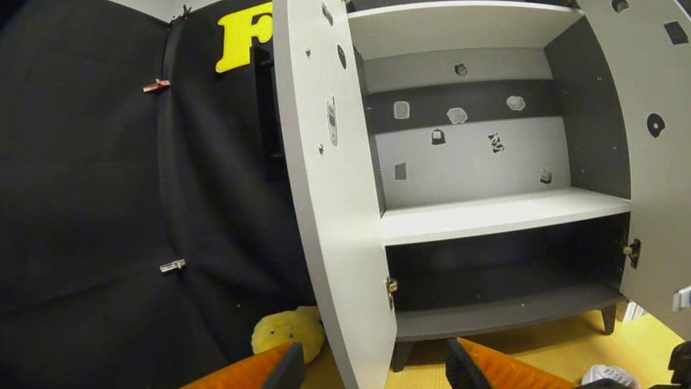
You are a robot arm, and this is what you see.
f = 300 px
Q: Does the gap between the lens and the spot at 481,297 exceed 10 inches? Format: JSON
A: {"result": true}
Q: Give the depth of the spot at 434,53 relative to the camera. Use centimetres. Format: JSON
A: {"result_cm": 62.6}
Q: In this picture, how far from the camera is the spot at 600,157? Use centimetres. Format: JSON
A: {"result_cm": 41.9}
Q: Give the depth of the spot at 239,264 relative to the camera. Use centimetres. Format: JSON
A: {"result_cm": 93.7}
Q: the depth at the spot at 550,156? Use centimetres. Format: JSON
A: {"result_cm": 59.1}
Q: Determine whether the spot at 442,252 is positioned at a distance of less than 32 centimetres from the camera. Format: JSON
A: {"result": false}
